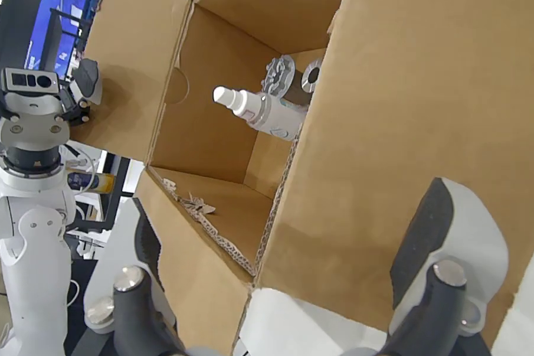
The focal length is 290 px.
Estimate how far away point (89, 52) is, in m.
0.373
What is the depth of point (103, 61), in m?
0.376
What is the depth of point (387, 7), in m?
0.144
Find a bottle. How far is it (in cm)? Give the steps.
Position in the image: (261, 109)
Endpoints: (251, 127), (263, 92)
Apparent span = √((263 - 251)² + (127 - 92)²) = 37 px
Actual span ≈ 4.0 cm
Depth = focal length · actual span / apparent span = 290 · 4.0 / 37 = 31.4 cm
